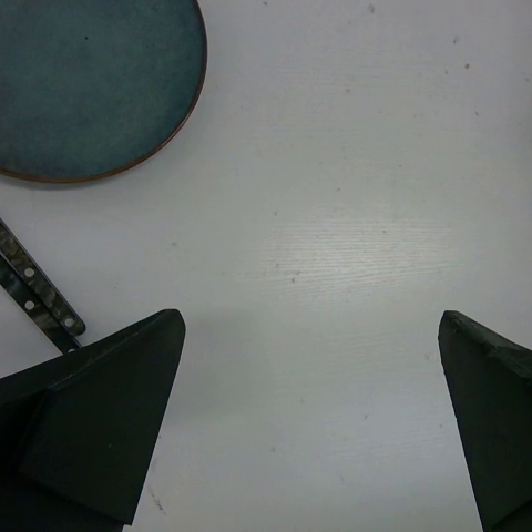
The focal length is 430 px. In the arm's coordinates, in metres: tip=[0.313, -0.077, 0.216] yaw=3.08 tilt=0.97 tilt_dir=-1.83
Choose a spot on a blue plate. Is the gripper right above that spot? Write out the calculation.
Blue plate: at (82, 85)
Spot straight below the gripper: (249, 307)
Gap right in the image: about -0.127 m
Gap up in the image: about 0.168 m
Image right, in the arm's axes = (cos(yaw), sin(yaw)) = (cos(3.08), sin(3.08)) = (-0.998, 0.062)
Image up, in the arm's axes = (-sin(yaw), cos(yaw)) = (-0.062, -0.998)
Move = gap right * image right + gap up * image up = -0.127 * (-0.998, 0.062) + 0.168 * (-0.062, -0.998) = (0.116, -0.176) m
Target = tip + move = (0.313, -0.077) + (0.116, -0.176) = (0.429, -0.253) m
Length of the move = sqrt(0.116^2 + (-0.176)^2) = 0.211 m
Lined up (within 0.02 m)? 0.211 >= 0.02, so no
